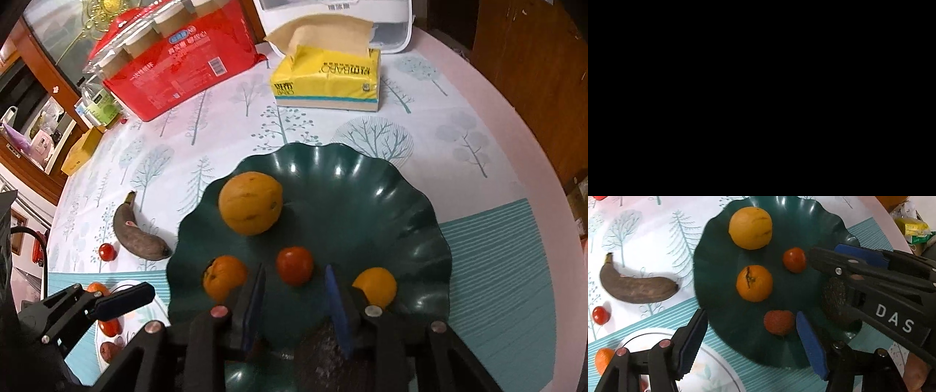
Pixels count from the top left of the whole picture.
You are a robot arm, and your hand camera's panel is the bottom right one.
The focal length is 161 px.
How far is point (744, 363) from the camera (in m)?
0.16
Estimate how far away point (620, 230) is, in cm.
20.7
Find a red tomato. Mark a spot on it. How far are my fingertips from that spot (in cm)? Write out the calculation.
Where the fingertips would meet: at (749, 313), depth ≈ 13.1 cm
Red tomato: at (794, 259), depth ≈ 17.9 cm
Forward = object depth - fingertip depth = 17.9 - 13.1 = 4.8 cm
Right of the fingertips ≈ 5.1 cm
Down from the fingertips ≈ -4.7 cm
Total distance = √(forward² + right² + down²) = √(4.8² + 5.1² + (-4.7)²) = 8.4 cm
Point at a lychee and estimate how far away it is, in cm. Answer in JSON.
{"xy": [779, 322], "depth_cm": 15.1}
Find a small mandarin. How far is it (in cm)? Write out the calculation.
Location: (754, 283)
Edge pixels: (735, 283), (772, 283)
Apparent size = 772 - 735 = 37 px
Real size ≈ 3.8 cm
Depth = focal length × real size / apparent size = 161 × 3.8 / 37 = 16.5 cm
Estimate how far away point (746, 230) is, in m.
0.17
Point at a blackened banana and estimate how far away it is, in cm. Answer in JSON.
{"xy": [636, 283], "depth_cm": 15.2}
